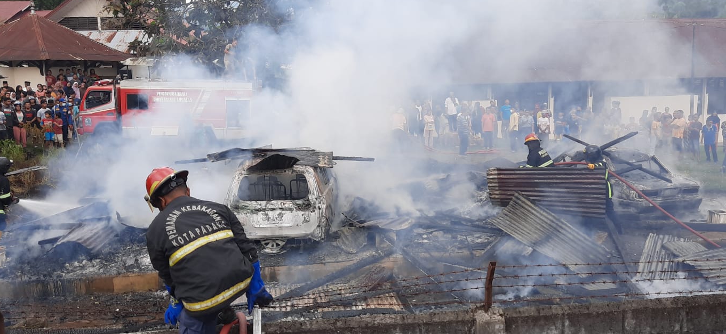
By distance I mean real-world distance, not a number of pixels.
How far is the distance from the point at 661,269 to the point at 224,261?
5.73 meters

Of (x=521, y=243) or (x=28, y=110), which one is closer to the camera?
(x=521, y=243)

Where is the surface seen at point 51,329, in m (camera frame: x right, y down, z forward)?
(-2.89, 1.51, 5.79)

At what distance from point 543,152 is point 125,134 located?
11333mm

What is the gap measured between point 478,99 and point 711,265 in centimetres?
1390

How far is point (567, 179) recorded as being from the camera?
8.57 m

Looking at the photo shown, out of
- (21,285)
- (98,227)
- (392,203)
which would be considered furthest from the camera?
(392,203)

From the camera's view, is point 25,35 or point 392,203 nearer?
point 392,203

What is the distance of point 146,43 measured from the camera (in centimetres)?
1795

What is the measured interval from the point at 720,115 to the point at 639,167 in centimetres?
1354

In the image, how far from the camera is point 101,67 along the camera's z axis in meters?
26.3

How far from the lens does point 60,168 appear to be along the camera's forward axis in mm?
13462

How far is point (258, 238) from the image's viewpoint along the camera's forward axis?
7.83 m

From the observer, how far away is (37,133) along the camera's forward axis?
15.5 m

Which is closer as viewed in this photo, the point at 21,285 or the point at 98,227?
the point at 21,285

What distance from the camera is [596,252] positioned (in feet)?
24.4

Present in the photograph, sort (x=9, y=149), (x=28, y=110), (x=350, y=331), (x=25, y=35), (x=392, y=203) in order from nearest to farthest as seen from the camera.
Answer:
(x=350, y=331) < (x=392, y=203) < (x=9, y=149) < (x=28, y=110) < (x=25, y=35)

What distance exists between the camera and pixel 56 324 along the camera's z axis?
251 inches

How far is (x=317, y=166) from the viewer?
8460 millimetres

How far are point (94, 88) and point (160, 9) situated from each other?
10.8 feet

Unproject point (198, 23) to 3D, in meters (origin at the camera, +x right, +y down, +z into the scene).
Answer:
(-4.37, -3.83, 16.40)

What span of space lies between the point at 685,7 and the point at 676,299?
106 ft

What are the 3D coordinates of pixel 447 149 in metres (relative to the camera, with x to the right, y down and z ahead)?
(2.57, -0.52, 18.66)
